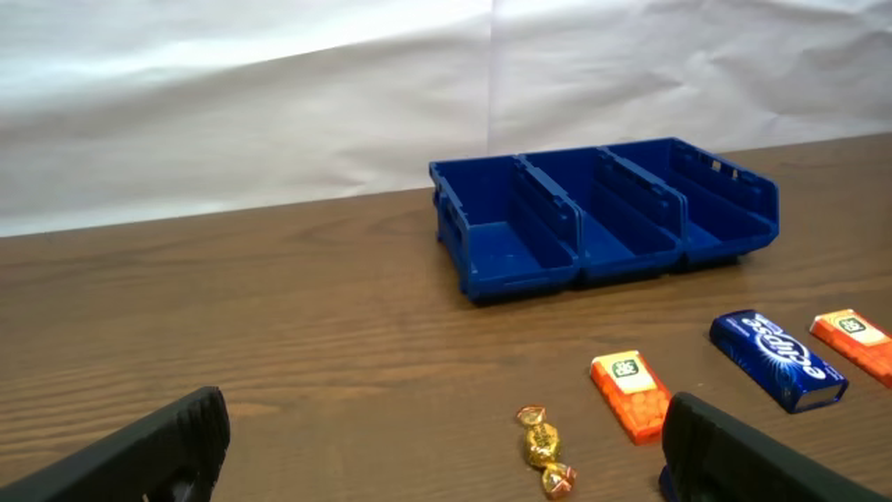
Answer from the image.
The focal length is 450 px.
If you crop this photo from the top edge downward, is the blue bar the last of the two to be cut away, compared with the gold candy at x=542, y=445?
No

To give the blue bar more sideways clearance from the gold candy at x=542, y=445, which way should the blue bar be slid in the image, right or left?
Right

If a banner gradually covered the image from the bottom up, which of the gold candy at x=542, y=445 or the blue bar would be hidden first?
The gold candy

